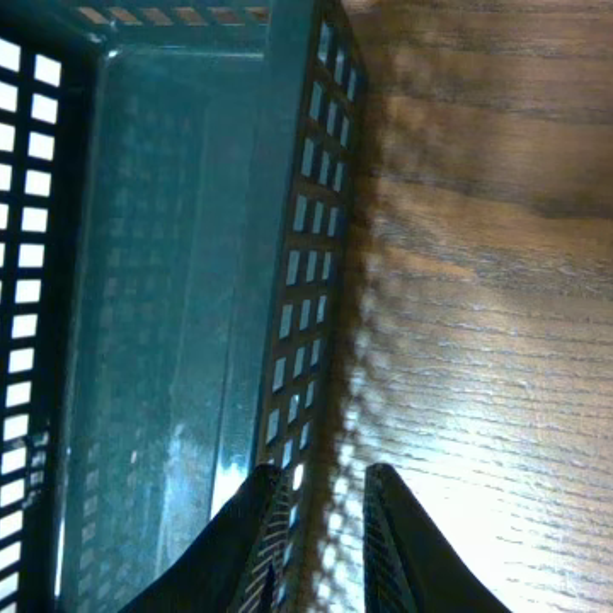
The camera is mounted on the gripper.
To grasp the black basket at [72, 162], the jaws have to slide left.
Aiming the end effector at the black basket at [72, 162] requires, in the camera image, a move up.
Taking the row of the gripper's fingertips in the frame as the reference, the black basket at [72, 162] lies above it.
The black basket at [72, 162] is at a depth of 0.196 m.
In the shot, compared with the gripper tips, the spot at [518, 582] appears lower.
